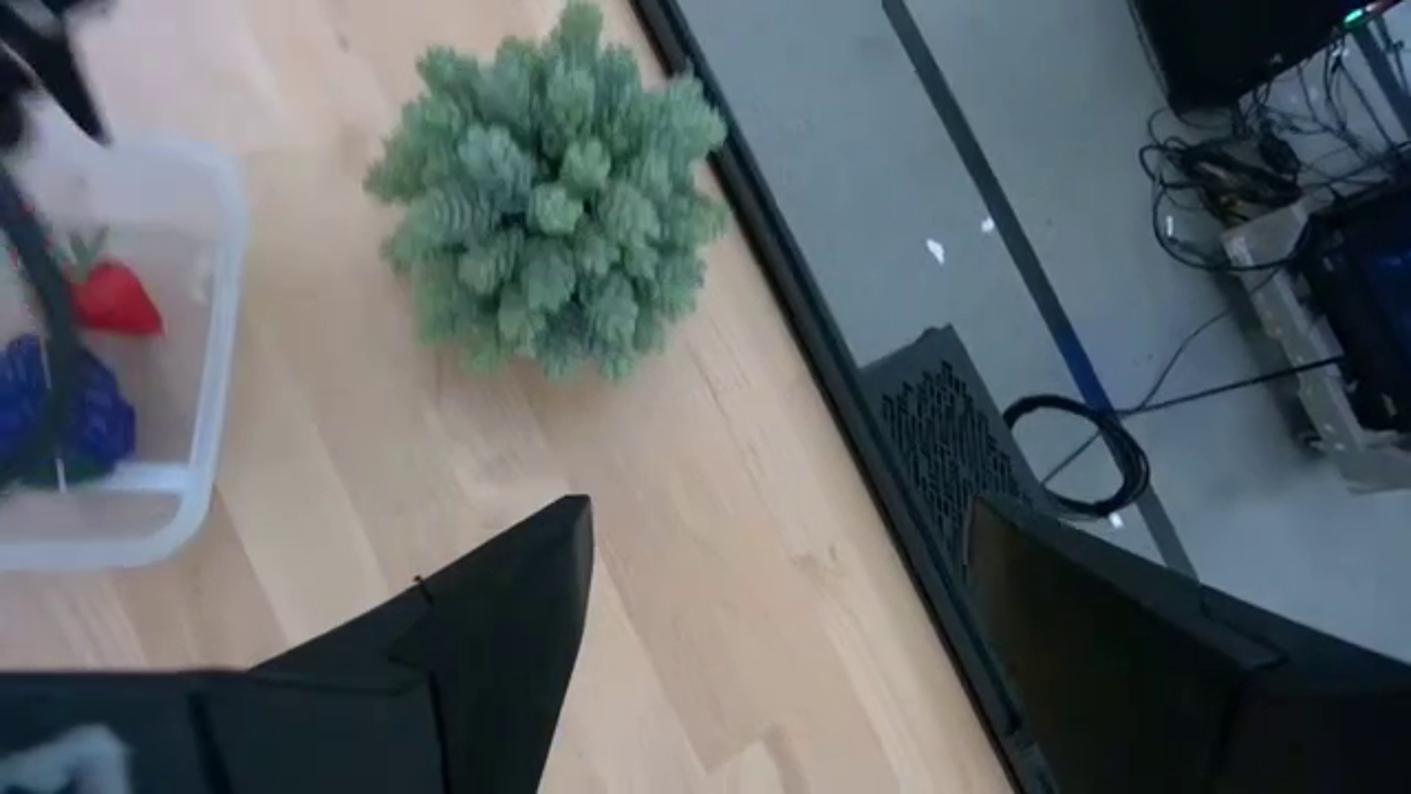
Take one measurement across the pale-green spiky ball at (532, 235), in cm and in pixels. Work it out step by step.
Actual size ≈ 14.3 cm
Edges: (474, 365), (619, 46)
Apparent size = √((619 - 474)² + (365 - 46)²) = 350 px
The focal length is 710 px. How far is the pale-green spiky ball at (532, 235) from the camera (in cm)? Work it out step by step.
Distance = focal length × actual size / apparent size = 710 × 14.3 / 350 = 29.0 cm
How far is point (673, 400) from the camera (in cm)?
39.7
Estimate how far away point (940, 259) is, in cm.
157.7
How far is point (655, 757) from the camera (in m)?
0.356
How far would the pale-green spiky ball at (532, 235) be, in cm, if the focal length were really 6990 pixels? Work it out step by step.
Distance = focal length × actual size / apparent size = 6990 × 14.3 / 350 = 285.6 cm
